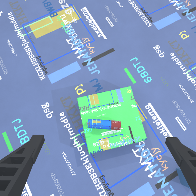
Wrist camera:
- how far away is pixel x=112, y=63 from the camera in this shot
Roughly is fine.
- 31 centimeters.
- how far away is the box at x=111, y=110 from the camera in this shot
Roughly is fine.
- 26 centimeters.
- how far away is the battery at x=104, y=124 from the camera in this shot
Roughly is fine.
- 24 centimeters.
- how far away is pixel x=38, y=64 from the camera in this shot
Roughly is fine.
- 30 centimeters.
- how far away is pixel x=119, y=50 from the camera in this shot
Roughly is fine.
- 32 centimeters.
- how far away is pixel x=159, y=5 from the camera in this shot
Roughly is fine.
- 35 centimeters.
